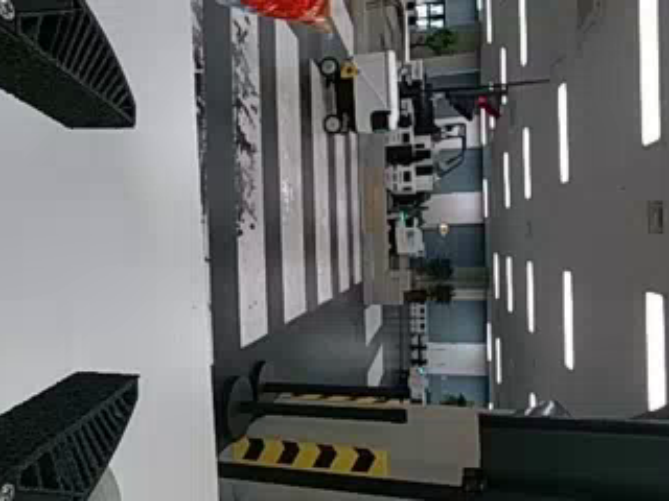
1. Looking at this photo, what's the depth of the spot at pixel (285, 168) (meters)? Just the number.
3.30
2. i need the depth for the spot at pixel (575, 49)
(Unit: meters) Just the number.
5.40
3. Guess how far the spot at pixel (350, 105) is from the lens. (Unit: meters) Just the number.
4.46
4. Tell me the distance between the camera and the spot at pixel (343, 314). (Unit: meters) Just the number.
5.20
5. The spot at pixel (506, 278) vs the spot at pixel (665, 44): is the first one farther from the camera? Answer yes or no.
yes
